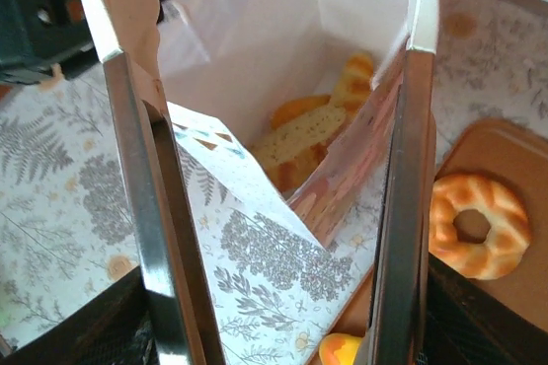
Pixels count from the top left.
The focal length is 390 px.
Are my fingertips within 20 centimeters of the flat brown tray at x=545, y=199? (yes/no) -> no
What is the distance that the fingertips are from the ringed donut? -> 36.2 centimeters
